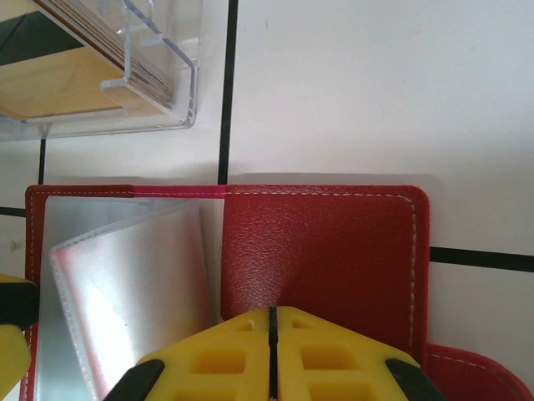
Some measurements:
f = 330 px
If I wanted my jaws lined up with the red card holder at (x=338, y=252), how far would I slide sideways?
It comes to 0.7 inches right.
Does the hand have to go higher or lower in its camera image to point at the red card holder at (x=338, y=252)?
The gripper should go up.
